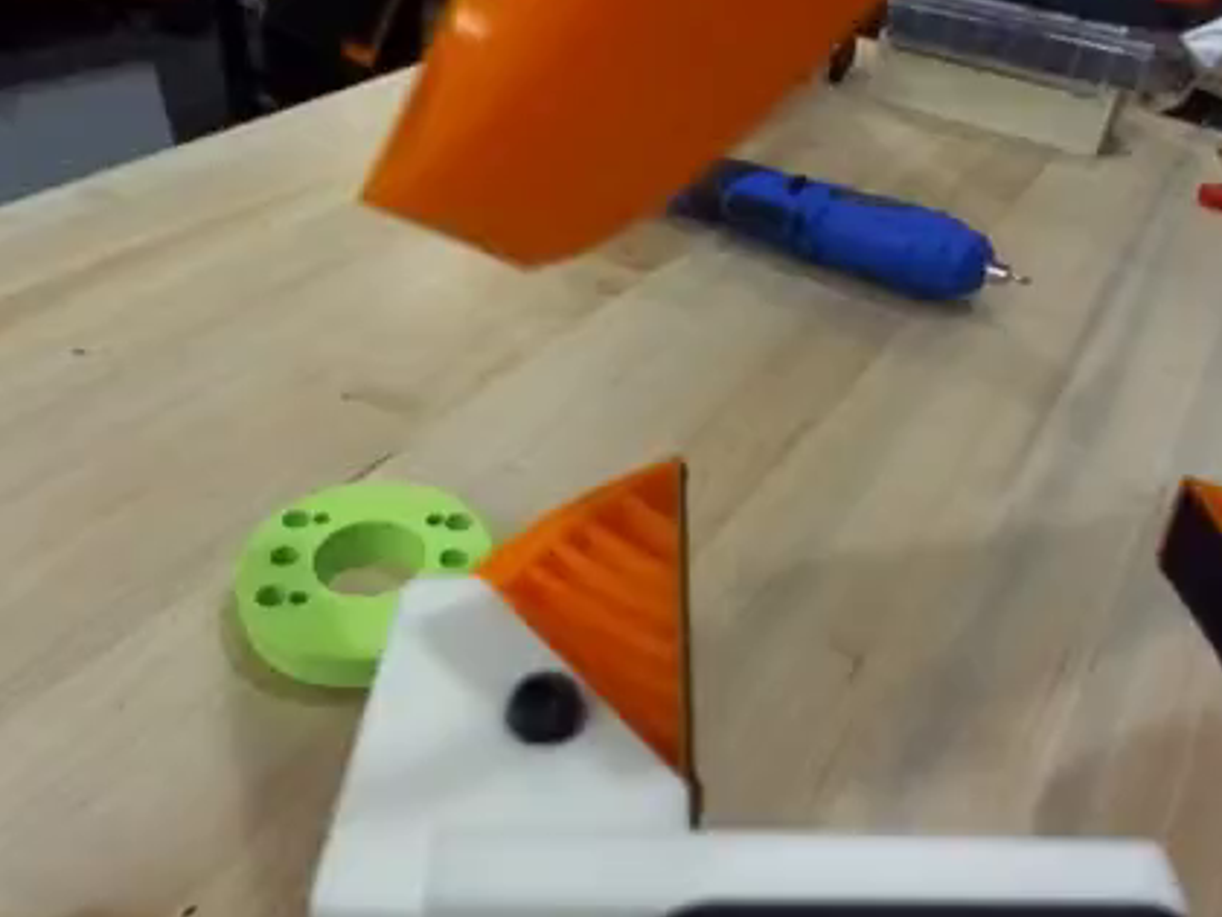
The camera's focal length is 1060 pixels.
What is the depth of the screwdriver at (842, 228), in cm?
58.4
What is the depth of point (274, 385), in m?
0.479
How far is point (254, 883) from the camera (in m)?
0.296
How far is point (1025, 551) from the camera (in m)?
0.438
